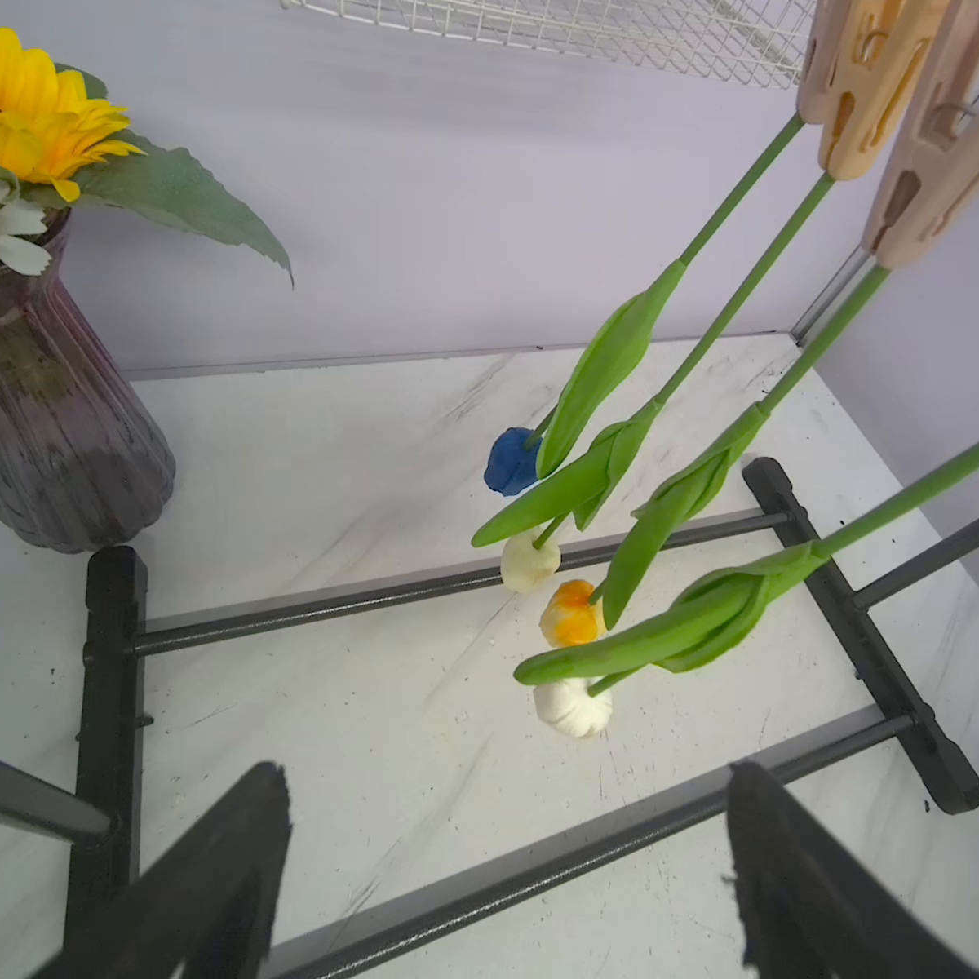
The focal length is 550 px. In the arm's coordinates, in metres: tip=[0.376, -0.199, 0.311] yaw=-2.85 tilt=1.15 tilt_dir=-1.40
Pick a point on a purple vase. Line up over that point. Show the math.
Purple vase: pixel (61, 436)
Going straight down, the gripper lands at: (383, 899)
Offset right in the image: about -0.213 m
Offset up in the image: about 0.192 m
Image right, in the arm's axes = (cos(yaw), sin(yaw)) = (cos(-2.85), sin(-2.85)) = (-0.958, -0.287)
Image up, in the arm's axes = (-sin(yaw), cos(yaw)) = (0.287, -0.958)
Move = offset right * image right + offset up * image up = -0.213 * (-0.958, -0.287) + 0.192 * (0.287, -0.958) = (0.259, -0.123) m
Goal = tip + move = (0.376, -0.199) + (0.259, -0.123) = (0.635, -0.322) m
Distance to move = sqrt(0.259^2 + (-0.123)^2) = 0.287 m
Lined up to begin with (within 0.02 m)? 0.287 >= 0.02, so no
